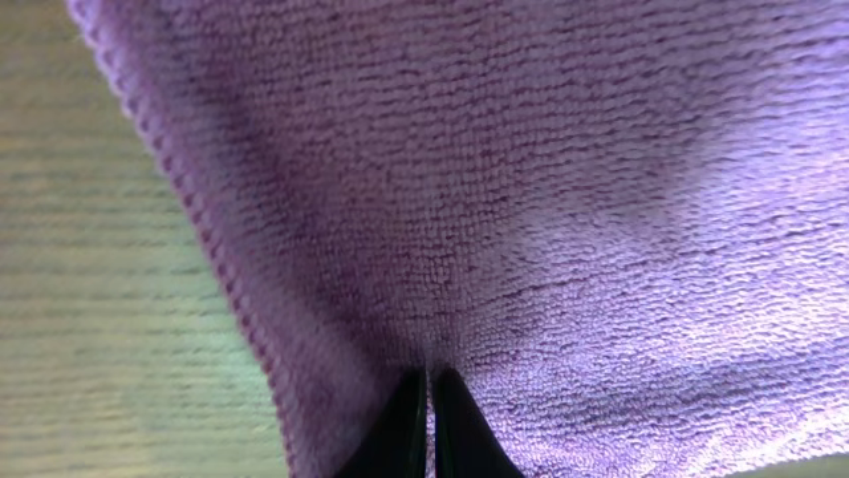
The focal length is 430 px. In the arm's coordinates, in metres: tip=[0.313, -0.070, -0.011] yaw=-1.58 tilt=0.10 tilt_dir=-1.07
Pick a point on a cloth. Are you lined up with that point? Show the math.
Cloth: pixel (511, 190)
Spot straight below the gripper: (422, 383)
Offset right in the picture ~ 0.016 m
Offset up in the picture ~ 0.045 m
Picture right, in the arm's axes = (cos(yaw), sin(yaw)) = (cos(-1.58), sin(-1.58)) = (-0.009, -1.000)
Picture up, in the arm's axes = (-sin(yaw), cos(yaw)) = (1.000, -0.009)
Move = offset right * picture right + offset up * picture up = 0.016 * (-0.009, -1.000) + 0.045 * (1.000, -0.009) = (0.045, -0.016) m
Target = tip + move = (0.313, -0.070) + (0.045, -0.016) = (0.358, -0.086) m
Distance to move = sqrt(0.045**2 + (-0.016)**2) = 0.048 m
Lined up (within 0.02 m)? 0.048 >= 0.02, so no
